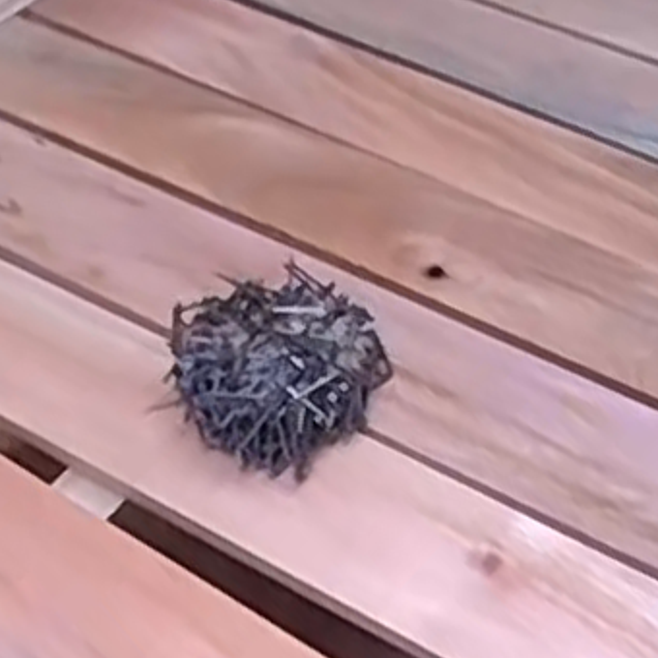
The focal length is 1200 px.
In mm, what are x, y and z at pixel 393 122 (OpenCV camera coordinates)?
(35, -111, 642)

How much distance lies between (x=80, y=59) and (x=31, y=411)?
0.251 m

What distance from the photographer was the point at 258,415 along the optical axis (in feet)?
1.591

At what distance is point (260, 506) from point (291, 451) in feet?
0.081

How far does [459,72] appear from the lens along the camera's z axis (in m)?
0.671

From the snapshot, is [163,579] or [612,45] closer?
[163,579]

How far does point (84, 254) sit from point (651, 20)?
0.361 metres

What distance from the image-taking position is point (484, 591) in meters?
0.459

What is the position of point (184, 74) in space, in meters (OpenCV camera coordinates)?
(-0.081, -0.143, 0.674)

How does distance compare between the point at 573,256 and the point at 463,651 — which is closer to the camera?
the point at 463,651

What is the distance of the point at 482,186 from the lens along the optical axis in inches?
24.03

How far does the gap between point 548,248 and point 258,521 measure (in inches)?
7.87

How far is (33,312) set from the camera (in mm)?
565

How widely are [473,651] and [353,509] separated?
77 mm

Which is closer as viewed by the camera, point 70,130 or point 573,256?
point 573,256

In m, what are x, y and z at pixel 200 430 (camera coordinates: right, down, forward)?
(-0.053, 0.042, 0.505)

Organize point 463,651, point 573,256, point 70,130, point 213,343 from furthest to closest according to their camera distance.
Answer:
point 70,130 → point 573,256 → point 213,343 → point 463,651

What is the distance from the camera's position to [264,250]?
1.884ft

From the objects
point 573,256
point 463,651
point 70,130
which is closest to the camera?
point 463,651

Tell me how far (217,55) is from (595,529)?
1.168 ft

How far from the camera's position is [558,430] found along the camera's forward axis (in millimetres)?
507

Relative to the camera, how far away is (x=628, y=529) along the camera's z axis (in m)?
0.474

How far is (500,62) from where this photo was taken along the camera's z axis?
2.217 feet
